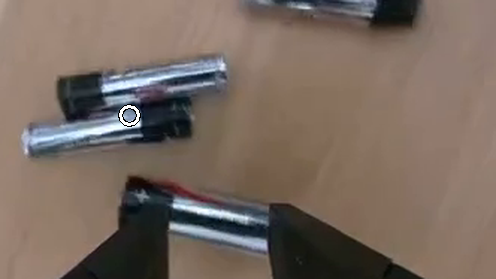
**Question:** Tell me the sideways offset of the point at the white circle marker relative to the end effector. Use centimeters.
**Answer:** left: 2.2

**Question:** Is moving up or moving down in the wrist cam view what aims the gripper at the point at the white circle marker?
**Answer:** up

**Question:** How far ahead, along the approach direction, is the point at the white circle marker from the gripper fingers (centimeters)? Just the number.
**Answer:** 1.8

